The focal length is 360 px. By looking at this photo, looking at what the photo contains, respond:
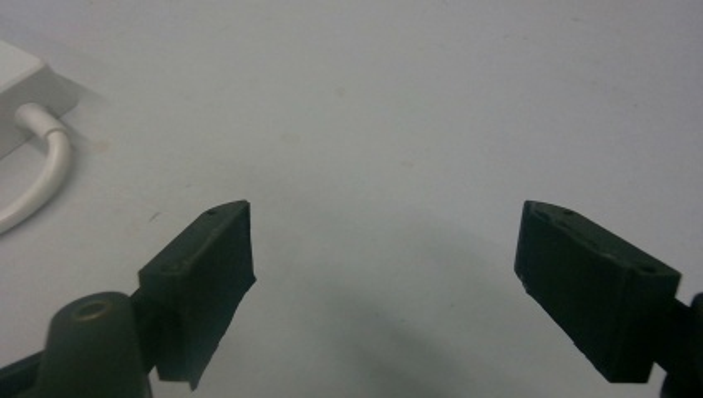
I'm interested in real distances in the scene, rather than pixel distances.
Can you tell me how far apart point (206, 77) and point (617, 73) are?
253 mm

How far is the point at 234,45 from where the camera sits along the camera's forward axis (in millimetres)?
213

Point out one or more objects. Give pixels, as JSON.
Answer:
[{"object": "cable", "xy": [42, 178]}]

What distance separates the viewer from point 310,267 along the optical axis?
14.3 cm

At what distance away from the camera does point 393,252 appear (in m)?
0.150

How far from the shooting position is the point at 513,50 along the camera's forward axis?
0.232 metres

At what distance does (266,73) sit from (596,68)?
20.8 cm

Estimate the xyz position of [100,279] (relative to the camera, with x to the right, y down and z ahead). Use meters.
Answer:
(-0.094, 0.030, 0.134)

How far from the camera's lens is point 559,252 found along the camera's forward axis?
8.0 cm

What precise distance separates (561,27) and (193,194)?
0.266 metres

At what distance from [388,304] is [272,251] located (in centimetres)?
5.1

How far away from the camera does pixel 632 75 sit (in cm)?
22.9

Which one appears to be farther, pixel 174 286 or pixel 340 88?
pixel 340 88

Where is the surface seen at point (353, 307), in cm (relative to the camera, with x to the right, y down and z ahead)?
(0.2, 4.1, 13.6)

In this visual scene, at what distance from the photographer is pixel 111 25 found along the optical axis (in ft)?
0.703

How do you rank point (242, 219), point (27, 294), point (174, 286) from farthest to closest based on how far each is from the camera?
1. point (27, 294)
2. point (242, 219)
3. point (174, 286)

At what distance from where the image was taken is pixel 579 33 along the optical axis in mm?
250

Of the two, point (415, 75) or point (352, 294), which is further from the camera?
point (415, 75)
